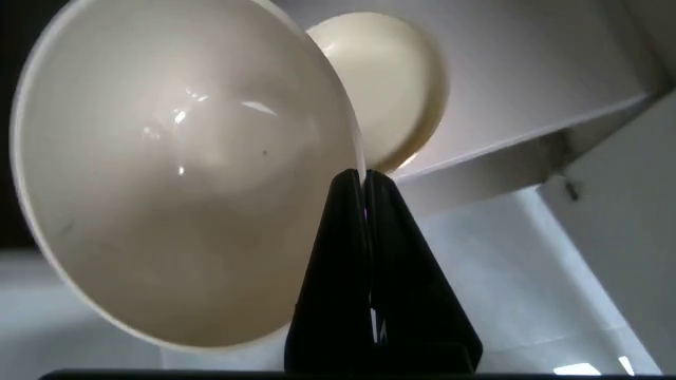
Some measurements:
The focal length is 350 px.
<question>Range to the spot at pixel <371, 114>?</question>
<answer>About 294 mm</answer>
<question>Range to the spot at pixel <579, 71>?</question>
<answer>About 245 mm</answer>
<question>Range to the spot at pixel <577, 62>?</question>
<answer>About 247 mm</answer>
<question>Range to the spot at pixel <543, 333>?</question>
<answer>About 560 mm</answer>
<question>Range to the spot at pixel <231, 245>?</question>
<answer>About 184 mm</answer>
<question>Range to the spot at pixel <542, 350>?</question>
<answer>About 557 mm</answer>
